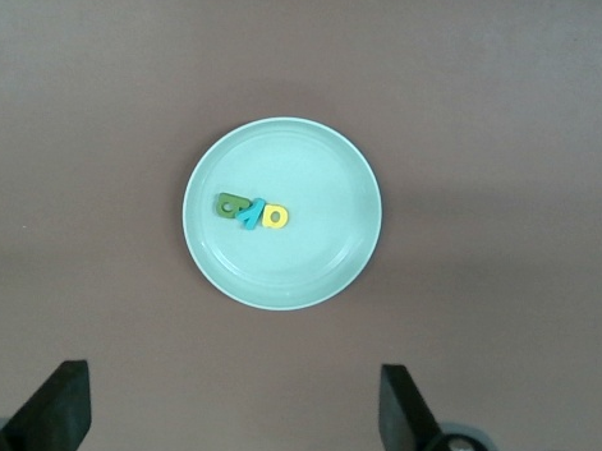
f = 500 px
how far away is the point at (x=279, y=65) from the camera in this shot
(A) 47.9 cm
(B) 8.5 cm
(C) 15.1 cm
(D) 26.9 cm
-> (A)
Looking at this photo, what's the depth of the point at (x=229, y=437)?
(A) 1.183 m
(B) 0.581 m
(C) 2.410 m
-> (B)
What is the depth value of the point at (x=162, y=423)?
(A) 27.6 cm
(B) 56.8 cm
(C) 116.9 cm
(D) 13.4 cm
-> (B)
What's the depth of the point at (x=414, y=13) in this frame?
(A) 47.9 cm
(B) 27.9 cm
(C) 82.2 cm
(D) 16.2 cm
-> (A)
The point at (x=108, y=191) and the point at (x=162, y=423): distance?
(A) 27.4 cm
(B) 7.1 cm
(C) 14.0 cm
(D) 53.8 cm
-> (A)
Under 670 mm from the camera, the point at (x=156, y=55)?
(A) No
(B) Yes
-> (B)
